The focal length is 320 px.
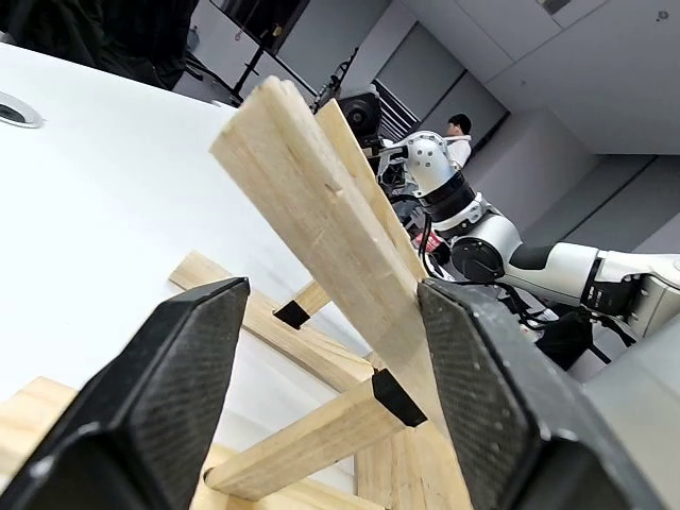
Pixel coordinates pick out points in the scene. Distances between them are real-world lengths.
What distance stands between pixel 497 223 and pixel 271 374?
1.068 ft

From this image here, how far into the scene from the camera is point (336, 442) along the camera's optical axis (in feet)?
0.446

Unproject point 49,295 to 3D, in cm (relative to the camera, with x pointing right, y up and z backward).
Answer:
(-17.9, -1.5, -19.9)

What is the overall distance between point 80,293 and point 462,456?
0.813 ft

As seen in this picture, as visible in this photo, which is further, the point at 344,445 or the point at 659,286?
the point at 659,286

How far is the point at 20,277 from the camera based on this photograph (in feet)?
0.636

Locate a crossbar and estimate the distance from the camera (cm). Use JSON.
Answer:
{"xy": [309, 440], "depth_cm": 13.7}

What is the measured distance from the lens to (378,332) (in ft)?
0.340

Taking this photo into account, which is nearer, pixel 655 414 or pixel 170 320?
pixel 170 320

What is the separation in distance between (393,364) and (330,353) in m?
0.243

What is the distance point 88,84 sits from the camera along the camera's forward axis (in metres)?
0.436

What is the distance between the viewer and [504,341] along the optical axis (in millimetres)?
60

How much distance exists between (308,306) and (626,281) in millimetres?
317

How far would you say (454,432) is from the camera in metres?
0.075

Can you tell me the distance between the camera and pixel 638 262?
31.8 centimetres

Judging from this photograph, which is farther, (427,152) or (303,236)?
(427,152)

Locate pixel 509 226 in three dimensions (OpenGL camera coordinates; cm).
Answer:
(21.5, 5.7, -40.9)

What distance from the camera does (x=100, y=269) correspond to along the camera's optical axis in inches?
9.44
